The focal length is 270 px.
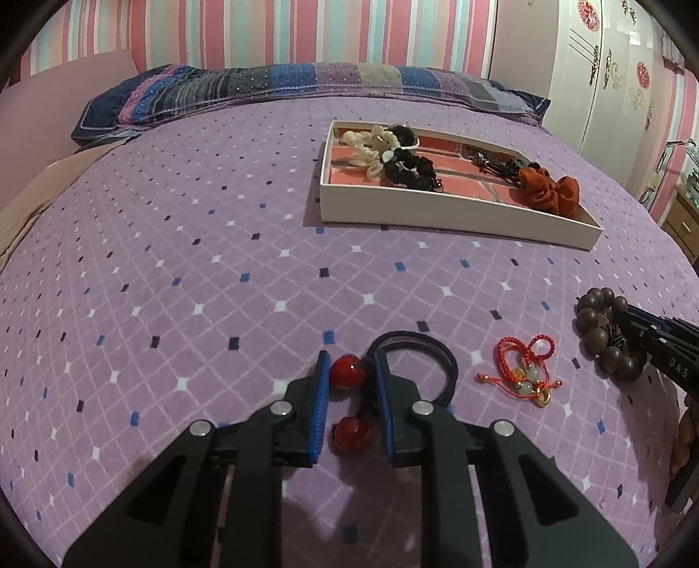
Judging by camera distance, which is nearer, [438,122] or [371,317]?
[371,317]

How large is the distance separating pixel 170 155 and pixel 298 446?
0.543m

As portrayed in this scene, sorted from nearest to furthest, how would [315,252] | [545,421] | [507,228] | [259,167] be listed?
[545,421] < [315,252] < [507,228] < [259,167]

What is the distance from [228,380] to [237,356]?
0.048 ft

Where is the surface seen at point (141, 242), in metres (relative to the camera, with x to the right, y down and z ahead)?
(-0.198, -0.042, 0.196)

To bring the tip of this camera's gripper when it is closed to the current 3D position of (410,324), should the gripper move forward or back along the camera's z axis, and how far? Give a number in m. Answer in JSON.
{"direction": "forward", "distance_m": 0.021}

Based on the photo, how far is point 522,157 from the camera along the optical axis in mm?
360

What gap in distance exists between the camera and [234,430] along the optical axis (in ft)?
0.220

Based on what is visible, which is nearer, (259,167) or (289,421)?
(289,421)

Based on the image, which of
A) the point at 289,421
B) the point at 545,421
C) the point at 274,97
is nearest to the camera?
the point at 289,421

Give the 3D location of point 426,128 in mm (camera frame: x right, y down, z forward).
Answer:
(163, -340, 489)

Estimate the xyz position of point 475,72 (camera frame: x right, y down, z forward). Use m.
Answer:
(0.822, -1.403, 1.195)

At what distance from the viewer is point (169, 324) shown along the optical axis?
0.453ft

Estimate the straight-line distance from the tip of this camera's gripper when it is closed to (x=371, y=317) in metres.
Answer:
0.031

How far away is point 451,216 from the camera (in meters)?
0.211

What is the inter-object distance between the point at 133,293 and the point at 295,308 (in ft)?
0.427

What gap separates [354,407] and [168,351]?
10.8cm

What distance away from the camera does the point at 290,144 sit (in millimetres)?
367

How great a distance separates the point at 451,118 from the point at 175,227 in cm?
77.0

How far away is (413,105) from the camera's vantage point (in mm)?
748

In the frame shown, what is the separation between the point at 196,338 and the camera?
0.134 m

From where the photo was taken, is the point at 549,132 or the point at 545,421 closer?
the point at 545,421

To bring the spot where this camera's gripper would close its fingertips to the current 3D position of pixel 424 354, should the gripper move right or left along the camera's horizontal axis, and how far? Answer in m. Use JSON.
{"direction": "right", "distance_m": 0.040}

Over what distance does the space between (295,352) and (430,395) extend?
72 mm

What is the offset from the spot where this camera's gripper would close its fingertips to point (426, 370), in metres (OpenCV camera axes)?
(0.040, 0.008, 0.000)

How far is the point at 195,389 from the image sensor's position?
0.371ft

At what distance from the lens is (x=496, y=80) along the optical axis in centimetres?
113.7
